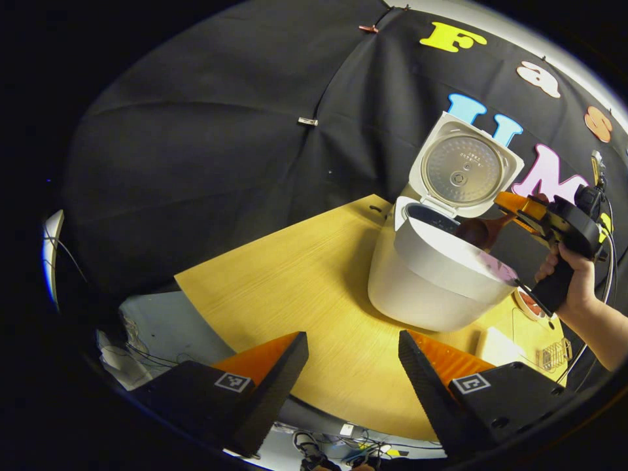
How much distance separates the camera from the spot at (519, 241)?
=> 560 mm
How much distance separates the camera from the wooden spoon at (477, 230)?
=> 294 mm
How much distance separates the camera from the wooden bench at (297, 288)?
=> 332 mm
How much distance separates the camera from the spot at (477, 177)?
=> 365 mm
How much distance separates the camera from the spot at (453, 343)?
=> 281 mm
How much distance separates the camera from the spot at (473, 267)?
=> 200 mm
